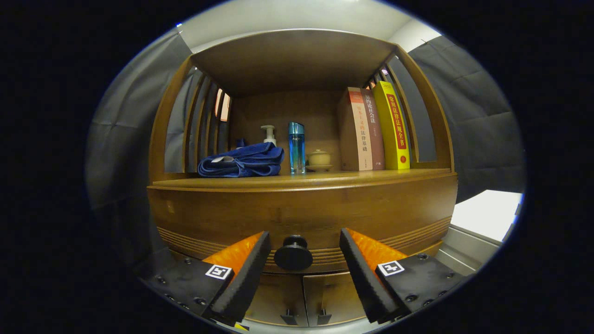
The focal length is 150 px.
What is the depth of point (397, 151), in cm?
33.5
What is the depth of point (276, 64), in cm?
38.1
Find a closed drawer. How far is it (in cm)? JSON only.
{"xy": [301, 218], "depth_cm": 19.8}
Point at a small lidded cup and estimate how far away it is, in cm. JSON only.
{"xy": [319, 158], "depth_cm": 51.7}
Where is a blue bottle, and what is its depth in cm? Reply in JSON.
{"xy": [296, 147], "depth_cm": 54.1}
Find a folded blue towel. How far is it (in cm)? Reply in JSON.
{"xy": [241, 161], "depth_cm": 34.5}
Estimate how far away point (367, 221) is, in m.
0.199
